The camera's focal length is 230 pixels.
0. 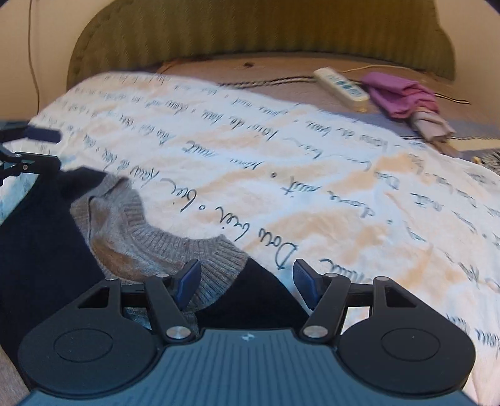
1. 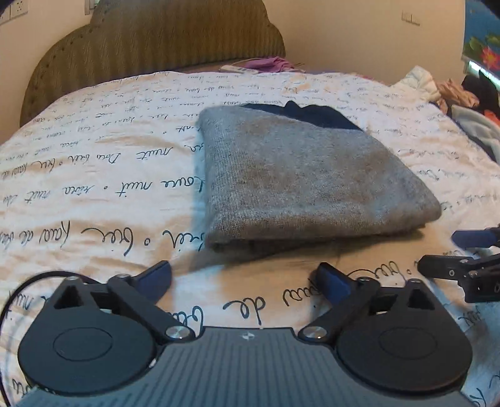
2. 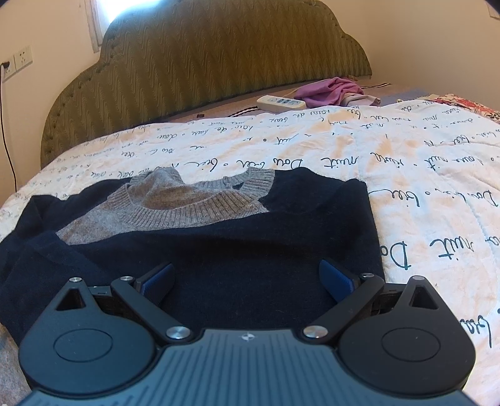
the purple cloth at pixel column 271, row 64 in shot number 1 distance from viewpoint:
90.0 cm
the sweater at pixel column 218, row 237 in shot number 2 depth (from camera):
15.4 cm
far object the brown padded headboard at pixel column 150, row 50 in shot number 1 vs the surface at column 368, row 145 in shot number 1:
The brown padded headboard at pixel column 150, row 50 in shot number 1
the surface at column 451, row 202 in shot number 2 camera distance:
14.5 cm
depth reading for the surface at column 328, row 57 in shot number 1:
168.4 cm
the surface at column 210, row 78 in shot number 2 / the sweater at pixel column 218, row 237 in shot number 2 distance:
94.9 cm
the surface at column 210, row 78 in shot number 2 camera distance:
88.1 cm
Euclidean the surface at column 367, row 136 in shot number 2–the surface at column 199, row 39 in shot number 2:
88.1 cm
